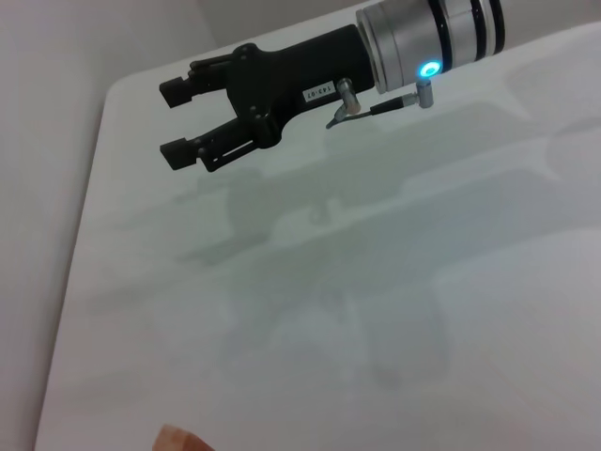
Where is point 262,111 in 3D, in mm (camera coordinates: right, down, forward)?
(-19, -71, 348)

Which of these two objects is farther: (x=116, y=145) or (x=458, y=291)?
(x=116, y=145)

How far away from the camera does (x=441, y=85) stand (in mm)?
525

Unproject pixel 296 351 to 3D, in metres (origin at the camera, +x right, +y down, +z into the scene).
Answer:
(0.001, 0.087, 0.405)

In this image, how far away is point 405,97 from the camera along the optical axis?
401 mm

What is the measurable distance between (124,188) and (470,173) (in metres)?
0.32

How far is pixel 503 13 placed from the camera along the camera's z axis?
34.2cm

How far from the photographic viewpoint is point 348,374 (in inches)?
15.09

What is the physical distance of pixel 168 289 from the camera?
47.1cm

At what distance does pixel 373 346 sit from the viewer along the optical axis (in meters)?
0.39

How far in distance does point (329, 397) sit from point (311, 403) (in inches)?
0.49

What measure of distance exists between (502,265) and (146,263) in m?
0.29

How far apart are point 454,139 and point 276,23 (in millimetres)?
741

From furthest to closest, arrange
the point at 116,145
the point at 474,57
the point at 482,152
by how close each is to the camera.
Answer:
1. the point at 116,145
2. the point at 482,152
3. the point at 474,57

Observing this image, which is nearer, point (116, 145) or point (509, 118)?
point (509, 118)

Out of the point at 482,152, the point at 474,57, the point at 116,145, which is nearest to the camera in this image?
the point at 474,57

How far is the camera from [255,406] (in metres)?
0.39

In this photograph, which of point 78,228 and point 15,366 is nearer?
point 15,366

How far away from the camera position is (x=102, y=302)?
482 mm

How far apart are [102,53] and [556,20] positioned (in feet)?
1.69

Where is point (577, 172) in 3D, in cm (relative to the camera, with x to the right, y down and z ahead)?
(20.9, -4.2, 42.9)

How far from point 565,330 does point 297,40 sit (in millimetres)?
410

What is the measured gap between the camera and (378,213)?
457 millimetres
